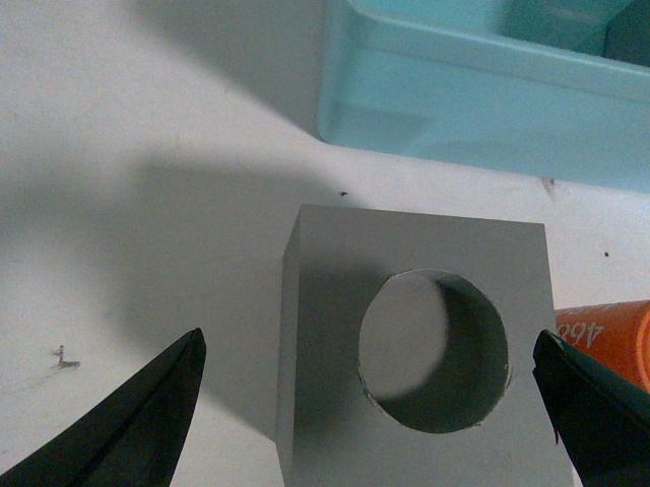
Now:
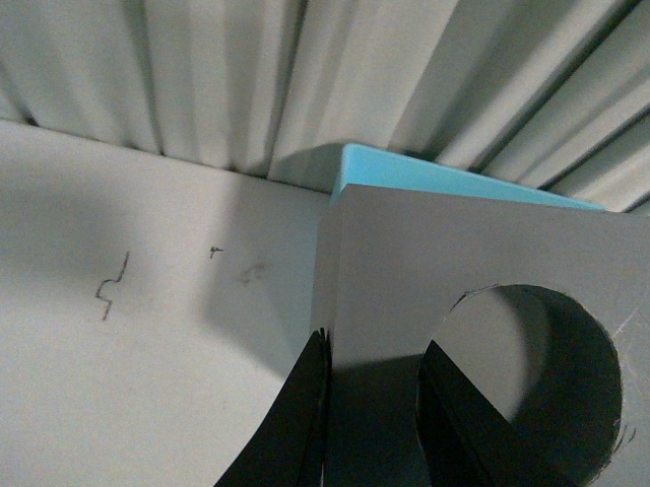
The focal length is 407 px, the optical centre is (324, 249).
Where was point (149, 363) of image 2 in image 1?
[49, 81]
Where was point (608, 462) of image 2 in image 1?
moved
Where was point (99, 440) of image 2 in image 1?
out of view
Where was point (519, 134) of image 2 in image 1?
out of view
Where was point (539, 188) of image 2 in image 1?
out of view
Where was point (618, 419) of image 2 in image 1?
moved
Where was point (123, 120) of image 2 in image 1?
out of view
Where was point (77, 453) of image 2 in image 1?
out of view
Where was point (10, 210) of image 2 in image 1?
out of view
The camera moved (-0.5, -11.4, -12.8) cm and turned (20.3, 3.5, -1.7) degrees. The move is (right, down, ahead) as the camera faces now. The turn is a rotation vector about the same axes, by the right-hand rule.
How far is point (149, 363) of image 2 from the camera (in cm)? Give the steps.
Same point in image 1: (49, 81)
Lens distortion: small
Without the rotation = (49, 81) rotated by (-20.3, -3.5, 1.7) degrees = (38, 222)
Shift in y = 222 - 363 = -141 px
Pixels from centre = 222 - 249 = -27 px
Depth = (focal length * move down - pixels from centre * move ahead) / shift = (407 * (-11.4) - (-27) * (-12.8)) / (-141) = (-4639.8 - 345.6) / (-141) = -4985.4 / (-141) = 35.4 cm
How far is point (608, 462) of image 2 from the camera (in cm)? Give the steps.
Same point in image 1: it moved, so can't triangulate
Depth by eye ~ 9.3 cm
